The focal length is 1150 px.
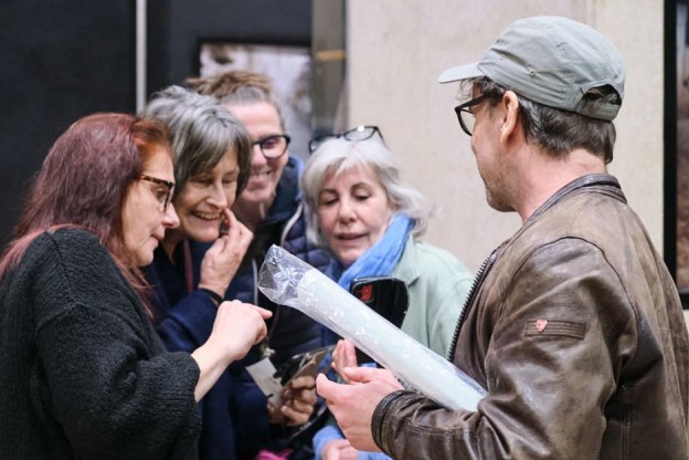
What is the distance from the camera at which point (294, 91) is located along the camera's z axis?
512 centimetres

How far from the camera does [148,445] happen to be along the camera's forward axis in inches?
84.0

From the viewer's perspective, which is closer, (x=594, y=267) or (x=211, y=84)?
(x=594, y=267)

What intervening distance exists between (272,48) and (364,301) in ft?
8.03

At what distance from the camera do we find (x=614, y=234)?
5.94 ft

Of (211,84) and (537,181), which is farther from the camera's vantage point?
(211,84)

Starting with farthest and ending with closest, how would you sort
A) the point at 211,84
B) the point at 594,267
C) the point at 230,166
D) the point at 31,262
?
the point at 211,84, the point at 230,166, the point at 31,262, the point at 594,267

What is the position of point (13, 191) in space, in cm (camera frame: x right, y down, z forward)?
(-132, -15, 464)

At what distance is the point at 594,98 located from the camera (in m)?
1.90

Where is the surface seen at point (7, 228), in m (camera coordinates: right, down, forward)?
(-1.35, -0.01, 4.65)

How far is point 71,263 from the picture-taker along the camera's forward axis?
2.15 meters

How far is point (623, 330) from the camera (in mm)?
1751

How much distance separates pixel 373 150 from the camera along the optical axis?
10.8ft

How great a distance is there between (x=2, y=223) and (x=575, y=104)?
3.28 metres

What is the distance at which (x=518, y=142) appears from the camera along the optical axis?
1.93 metres

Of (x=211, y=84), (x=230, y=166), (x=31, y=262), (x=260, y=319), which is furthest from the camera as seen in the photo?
(x=211, y=84)

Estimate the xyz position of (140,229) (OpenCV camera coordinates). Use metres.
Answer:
(-0.43, 0.00, 2.42)

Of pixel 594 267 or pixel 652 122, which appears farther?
pixel 652 122

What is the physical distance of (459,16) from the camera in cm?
387

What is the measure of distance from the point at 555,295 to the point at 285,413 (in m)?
1.56

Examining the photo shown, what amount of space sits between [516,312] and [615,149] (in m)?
1.81

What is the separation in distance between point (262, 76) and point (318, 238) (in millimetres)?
641

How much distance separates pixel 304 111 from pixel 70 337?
10.4ft
